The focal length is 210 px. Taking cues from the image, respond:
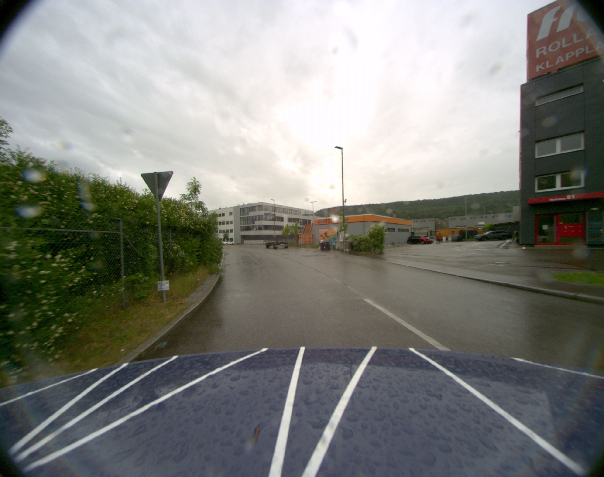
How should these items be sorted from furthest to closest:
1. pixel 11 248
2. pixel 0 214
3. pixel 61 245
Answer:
pixel 61 245
pixel 0 214
pixel 11 248

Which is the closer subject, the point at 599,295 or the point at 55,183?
the point at 55,183

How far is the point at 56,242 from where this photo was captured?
3.37 m

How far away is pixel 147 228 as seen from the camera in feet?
18.8

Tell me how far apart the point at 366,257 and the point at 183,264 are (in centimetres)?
1232

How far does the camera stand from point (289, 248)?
33720mm

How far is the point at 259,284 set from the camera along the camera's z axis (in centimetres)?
812

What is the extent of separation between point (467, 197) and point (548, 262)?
3662cm

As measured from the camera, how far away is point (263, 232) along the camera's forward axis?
248 feet

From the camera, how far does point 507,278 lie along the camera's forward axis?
710 centimetres

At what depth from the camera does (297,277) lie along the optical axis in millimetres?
9269

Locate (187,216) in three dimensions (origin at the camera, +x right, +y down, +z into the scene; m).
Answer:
(-5.12, -1.06, 9.38)

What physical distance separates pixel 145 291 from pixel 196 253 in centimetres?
305

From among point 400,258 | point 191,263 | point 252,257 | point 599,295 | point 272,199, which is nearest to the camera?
point 599,295

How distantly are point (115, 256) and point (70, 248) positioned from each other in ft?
3.08

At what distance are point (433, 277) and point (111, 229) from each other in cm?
990

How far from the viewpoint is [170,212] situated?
751 cm

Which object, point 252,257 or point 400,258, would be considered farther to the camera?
point 252,257

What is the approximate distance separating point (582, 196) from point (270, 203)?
7191 centimetres

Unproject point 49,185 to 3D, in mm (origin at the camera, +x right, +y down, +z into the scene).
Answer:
(-4742, -1033, 3962)

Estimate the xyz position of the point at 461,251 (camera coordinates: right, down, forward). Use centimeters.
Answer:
(1240, 87, 1664)

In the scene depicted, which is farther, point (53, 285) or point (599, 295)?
point (599, 295)

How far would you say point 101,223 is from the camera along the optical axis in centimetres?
431
